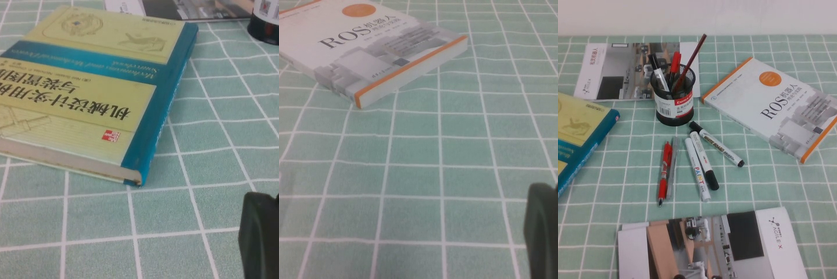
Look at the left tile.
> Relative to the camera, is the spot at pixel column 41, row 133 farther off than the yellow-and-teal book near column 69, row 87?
No
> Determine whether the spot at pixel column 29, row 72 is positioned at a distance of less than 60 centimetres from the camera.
Yes
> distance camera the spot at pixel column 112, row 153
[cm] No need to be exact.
Around 28 centimetres
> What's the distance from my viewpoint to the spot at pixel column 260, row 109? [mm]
Around 363 millimetres
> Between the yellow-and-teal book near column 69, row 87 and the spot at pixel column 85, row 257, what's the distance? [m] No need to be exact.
Around 0.17 metres
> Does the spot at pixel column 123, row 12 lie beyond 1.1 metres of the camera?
No
